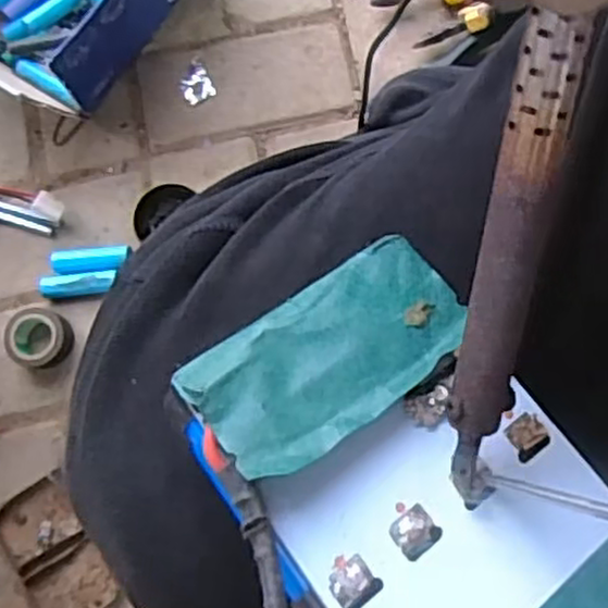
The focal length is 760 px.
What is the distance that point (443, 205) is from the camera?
0.249 meters

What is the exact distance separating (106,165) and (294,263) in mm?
487

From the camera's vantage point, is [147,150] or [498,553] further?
[147,150]

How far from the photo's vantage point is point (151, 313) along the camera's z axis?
10.20 inches

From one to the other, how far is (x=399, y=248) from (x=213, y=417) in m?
0.066

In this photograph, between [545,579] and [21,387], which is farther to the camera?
[21,387]

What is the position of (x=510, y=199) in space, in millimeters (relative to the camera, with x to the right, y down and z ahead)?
(41, -21, 147)

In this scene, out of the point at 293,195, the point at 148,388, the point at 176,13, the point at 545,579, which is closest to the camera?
the point at 545,579

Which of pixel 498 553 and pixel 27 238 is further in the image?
pixel 27 238

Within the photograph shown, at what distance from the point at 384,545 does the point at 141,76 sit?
0.614 m

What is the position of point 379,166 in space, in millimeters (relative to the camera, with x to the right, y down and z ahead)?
(27, -50, 274)

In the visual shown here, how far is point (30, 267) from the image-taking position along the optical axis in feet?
2.236

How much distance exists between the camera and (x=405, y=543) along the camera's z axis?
17.8 centimetres

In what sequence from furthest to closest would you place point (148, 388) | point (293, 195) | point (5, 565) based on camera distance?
point (5, 565)
point (293, 195)
point (148, 388)

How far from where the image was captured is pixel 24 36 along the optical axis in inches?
26.37

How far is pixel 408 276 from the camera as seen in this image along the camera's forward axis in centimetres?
20.0

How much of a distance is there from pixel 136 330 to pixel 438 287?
0.108m

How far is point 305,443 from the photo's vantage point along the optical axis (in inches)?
7.01

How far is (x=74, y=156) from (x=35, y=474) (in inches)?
10.88

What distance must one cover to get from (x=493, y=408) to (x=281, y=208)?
0.458 feet

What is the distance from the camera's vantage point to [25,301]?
681 millimetres

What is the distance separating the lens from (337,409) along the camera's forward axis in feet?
0.599

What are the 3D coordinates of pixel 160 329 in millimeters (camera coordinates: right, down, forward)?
(-46, 7, 253)
